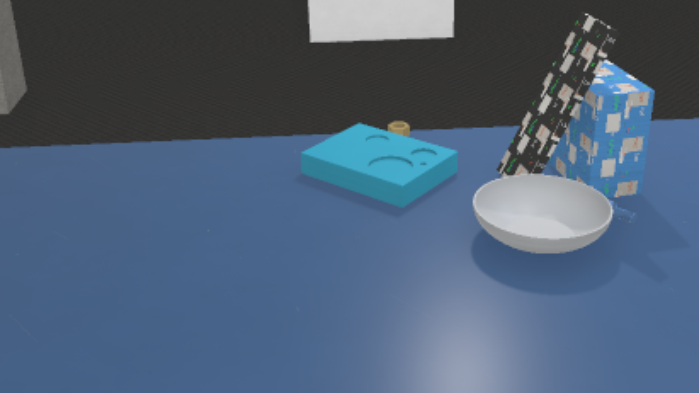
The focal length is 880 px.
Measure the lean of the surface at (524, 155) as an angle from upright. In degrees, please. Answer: 26
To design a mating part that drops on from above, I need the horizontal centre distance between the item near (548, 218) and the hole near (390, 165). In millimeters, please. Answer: 197
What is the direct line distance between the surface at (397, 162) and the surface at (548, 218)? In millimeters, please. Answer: 194
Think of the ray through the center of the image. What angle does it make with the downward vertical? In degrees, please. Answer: 63
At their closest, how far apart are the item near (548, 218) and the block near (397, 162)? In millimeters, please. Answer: 83
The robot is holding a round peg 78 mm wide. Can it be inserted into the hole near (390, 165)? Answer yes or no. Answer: no
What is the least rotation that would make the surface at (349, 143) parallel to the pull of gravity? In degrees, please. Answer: 90
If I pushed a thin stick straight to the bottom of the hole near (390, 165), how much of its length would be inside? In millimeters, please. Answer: 4
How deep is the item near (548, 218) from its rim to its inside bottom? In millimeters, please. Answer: 36
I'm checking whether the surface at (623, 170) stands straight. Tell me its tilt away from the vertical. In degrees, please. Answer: 0
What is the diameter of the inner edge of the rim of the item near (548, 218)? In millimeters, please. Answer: 139
